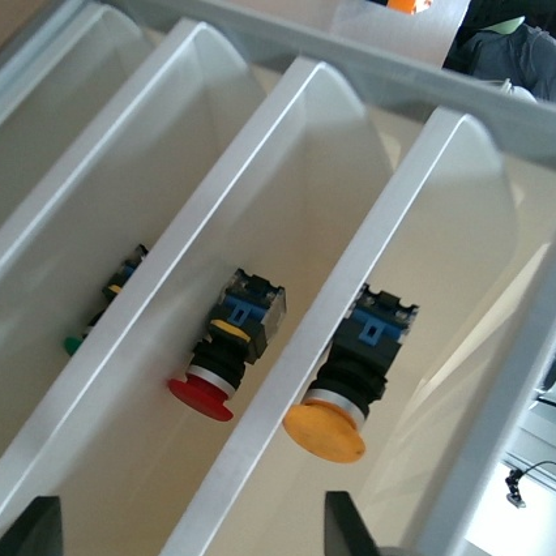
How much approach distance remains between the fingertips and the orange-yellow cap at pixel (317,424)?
Approx. 2.1 inches.
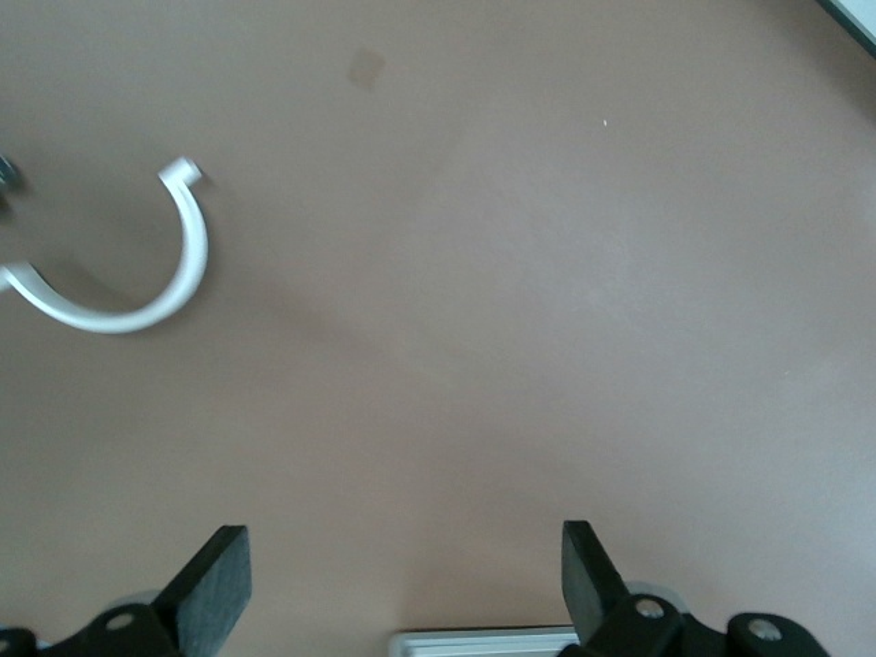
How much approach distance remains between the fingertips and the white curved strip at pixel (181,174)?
Approx. 11.5 inches.
